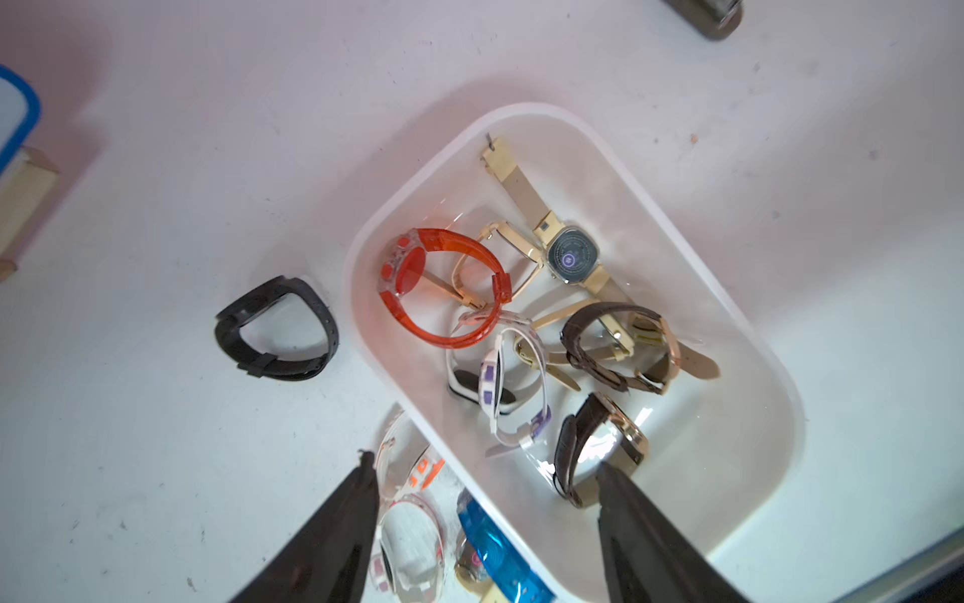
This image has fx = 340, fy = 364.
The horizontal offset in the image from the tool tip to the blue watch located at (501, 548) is 1 cm right.
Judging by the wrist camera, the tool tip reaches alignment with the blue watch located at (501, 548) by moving down.
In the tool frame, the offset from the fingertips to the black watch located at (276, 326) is 15 cm left, 4 cm down and 15 cm forward.
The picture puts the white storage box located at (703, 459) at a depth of 23 cm.
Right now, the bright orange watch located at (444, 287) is 15 cm from the gripper tips.
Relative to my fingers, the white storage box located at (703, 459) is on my right.
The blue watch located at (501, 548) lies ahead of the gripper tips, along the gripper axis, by 5 cm.
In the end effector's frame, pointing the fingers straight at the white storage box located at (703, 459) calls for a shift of 15 cm right and 11 cm down.
